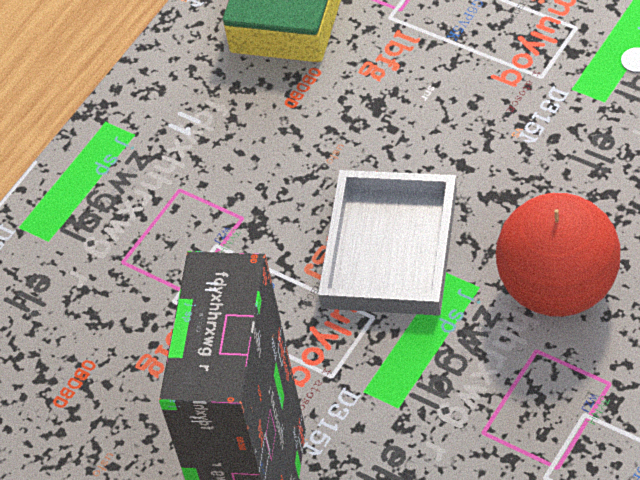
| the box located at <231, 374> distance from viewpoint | 3.6 feet |
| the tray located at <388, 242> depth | 4.4 feet |
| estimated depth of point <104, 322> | 4.4 feet |
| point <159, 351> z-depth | 4.4 feet |
